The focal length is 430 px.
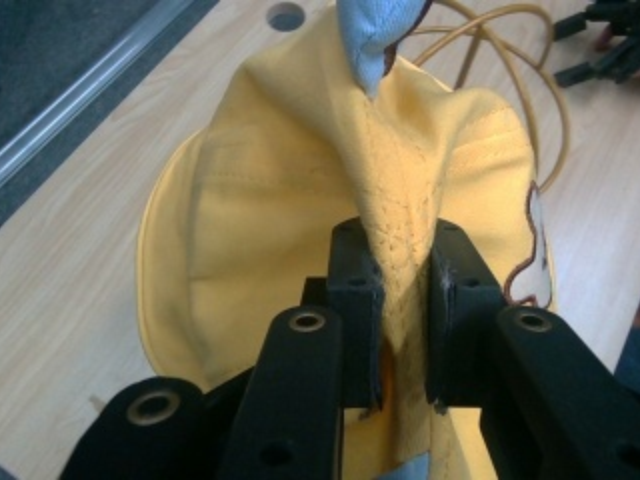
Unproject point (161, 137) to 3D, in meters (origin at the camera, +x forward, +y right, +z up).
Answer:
(0.499, -0.177, 0.116)

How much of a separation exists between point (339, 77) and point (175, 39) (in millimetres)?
1448

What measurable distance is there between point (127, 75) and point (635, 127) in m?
1.295

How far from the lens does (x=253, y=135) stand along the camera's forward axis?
0.477 ft

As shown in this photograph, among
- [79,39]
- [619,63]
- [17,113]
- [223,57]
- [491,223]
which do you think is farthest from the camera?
[79,39]

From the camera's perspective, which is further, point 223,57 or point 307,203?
point 223,57

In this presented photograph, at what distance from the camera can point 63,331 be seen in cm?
42.9

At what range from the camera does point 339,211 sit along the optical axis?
0.131 metres

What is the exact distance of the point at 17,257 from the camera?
17.90 inches

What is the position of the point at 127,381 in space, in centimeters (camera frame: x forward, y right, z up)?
(41.2, -17.7, -13.0)

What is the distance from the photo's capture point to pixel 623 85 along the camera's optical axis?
0.508 metres

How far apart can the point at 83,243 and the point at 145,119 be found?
15.5cm

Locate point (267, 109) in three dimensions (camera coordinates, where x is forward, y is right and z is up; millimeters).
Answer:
(144, -17, 43)

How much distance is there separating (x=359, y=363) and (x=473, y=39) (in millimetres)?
552

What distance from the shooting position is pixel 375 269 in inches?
3.43

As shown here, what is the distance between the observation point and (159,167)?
486mm

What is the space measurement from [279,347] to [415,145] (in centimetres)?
5.8

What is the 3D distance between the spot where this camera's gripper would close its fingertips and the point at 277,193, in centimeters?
5.0

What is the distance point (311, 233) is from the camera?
0.139m

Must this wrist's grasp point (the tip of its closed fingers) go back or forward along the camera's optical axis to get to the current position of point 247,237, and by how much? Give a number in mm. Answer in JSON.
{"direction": "forward", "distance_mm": 39}

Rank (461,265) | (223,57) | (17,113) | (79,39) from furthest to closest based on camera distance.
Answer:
(79,39), (17,113), (223,57), (461,265)

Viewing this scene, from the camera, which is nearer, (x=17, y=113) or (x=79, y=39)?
(x=17, y=113)

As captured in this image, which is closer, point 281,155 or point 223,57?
point 281,155

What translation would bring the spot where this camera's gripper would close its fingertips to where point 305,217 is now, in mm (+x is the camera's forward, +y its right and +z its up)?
(27, -24, 14)

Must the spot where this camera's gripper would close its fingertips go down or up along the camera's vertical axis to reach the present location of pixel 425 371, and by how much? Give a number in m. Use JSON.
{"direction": "down", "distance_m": 0.021}

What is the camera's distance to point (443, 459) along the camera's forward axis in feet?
0.293

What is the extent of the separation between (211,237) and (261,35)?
46.8 centimetres
